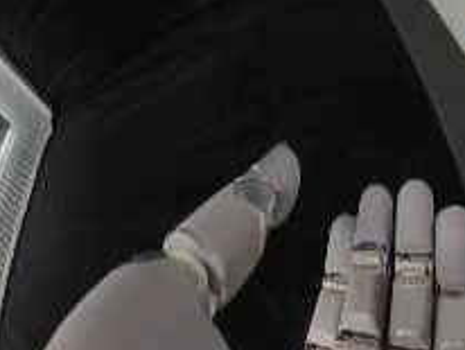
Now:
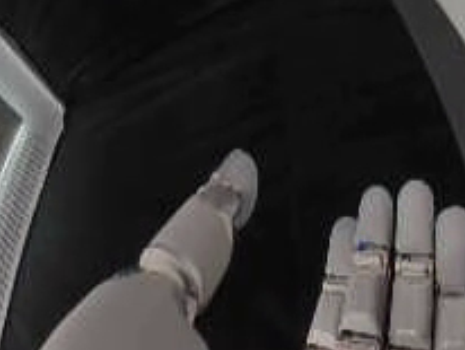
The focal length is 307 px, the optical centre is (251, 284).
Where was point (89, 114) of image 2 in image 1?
[76, 116]
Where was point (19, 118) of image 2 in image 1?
[6, 123]
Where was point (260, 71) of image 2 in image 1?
[245, 66]
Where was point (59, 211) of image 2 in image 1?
[48, 215]
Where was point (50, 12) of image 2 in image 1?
[36, 16]
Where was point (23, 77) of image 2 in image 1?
[10, 83]
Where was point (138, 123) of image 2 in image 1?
[125, 123]
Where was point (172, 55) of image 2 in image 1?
[158, 55]
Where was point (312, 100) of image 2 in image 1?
[297, 93]
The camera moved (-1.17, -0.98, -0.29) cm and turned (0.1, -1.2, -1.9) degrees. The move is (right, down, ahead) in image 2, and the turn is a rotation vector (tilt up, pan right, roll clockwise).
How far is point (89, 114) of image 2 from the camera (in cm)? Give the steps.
In image 1: (76, 116)
Lens distortion: too large to triangulate
Depth ~ 137.1 cm
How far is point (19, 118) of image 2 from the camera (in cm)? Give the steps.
In image 1: (6, 123)
Lens distortion: too large to triangulate
Depth ~ 127.9 cm
